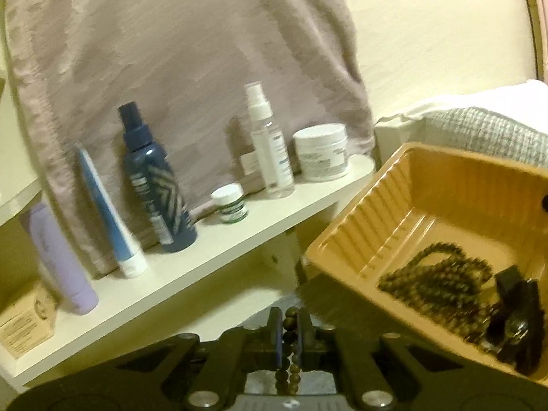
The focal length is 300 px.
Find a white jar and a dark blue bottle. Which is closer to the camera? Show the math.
White jar: pixel (321, 145), depth ≈ 31.6 cm
Dark blue bottle: pixel (149, 172), depth ≈ 23.6 cm
Depths: 23.6 < 31.6
Closer to the camera: dark blue bottle
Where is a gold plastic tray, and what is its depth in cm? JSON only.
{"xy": [429, 195], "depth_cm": 34.3}
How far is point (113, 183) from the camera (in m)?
0.245
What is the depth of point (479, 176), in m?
0.275
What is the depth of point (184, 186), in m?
0.296
